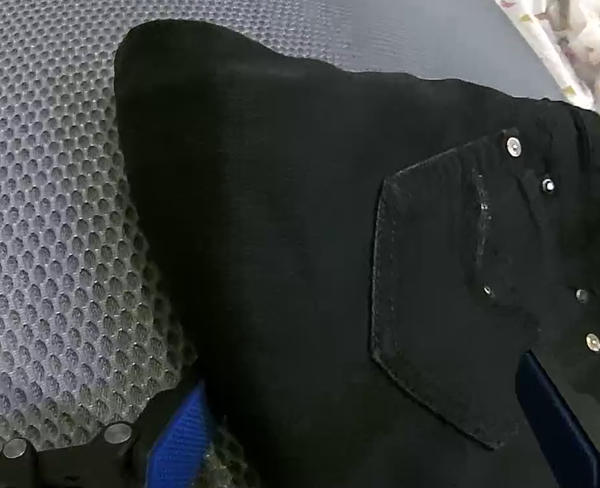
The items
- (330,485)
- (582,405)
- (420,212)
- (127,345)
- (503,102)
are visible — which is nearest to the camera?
(582,405)

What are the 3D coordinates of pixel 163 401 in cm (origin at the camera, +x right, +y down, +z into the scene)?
(-3.6, 3.9, 9.3)

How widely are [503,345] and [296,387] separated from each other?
95 millimetres

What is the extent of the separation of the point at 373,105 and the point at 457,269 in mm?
70

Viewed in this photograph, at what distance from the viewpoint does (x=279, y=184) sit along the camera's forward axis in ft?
0.373

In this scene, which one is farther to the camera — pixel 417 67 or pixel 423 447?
pixel 417 67

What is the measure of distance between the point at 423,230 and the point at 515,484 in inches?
4.21

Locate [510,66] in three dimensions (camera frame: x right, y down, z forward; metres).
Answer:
(0.234, -0.207, 0.382)

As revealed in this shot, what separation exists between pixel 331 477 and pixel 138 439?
0.181ft

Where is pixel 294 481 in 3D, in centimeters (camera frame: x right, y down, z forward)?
(-0.4, 6.6, 9.8)

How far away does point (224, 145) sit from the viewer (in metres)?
0.106

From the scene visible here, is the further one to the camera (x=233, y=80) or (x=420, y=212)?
(x=420, y=212)

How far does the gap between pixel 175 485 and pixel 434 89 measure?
0.164 metres

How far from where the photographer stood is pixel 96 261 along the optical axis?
12.4 centimetres

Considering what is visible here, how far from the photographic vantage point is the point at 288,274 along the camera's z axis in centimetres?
11.2

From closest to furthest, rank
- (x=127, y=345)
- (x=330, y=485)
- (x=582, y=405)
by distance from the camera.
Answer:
(x=582, y=405) < (x=330, y=485) < (x=127, y=345)

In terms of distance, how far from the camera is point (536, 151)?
7.23 inches

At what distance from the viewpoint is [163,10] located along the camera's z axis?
17.9cm

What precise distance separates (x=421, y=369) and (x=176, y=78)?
120 millimetres

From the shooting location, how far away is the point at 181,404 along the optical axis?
9.2 centimetres

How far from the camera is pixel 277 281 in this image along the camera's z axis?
0.109 m

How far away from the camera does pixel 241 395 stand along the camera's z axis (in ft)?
0.331

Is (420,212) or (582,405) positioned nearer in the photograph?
(582,405)
